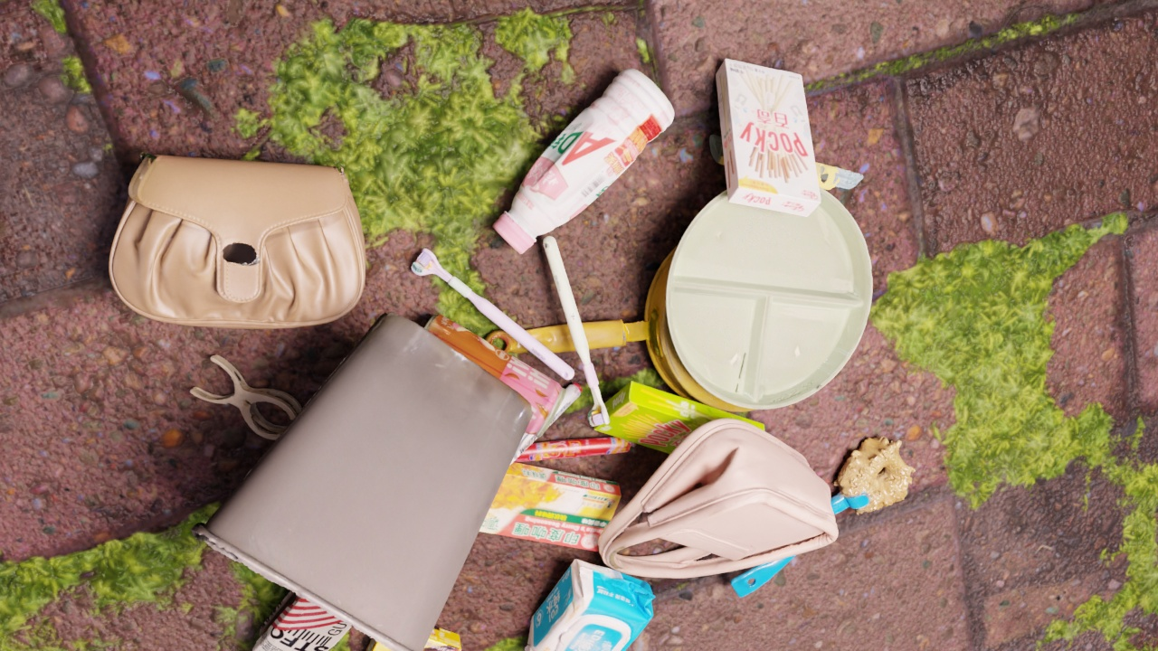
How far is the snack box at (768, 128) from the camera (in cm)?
78.9
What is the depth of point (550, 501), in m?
0.845
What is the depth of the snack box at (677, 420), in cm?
85.4
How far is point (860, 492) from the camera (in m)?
0.908
